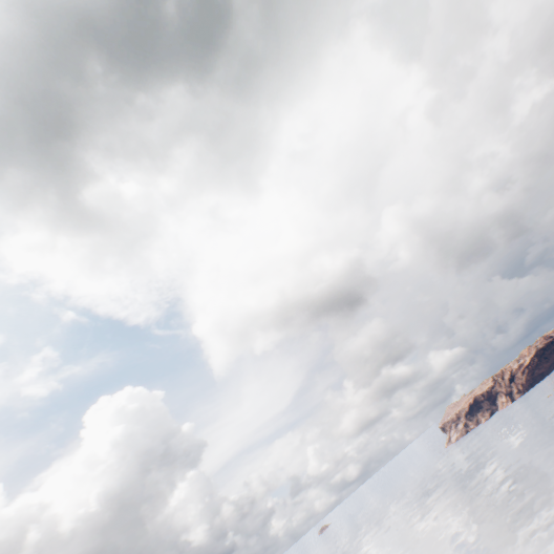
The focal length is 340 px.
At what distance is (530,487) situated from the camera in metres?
70.4

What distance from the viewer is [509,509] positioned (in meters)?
68.7

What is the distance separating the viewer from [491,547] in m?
60.8

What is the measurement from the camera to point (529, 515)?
60.5 m

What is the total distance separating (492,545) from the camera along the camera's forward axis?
201ft

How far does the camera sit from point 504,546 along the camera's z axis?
57.9 m

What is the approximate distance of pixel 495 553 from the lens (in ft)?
190
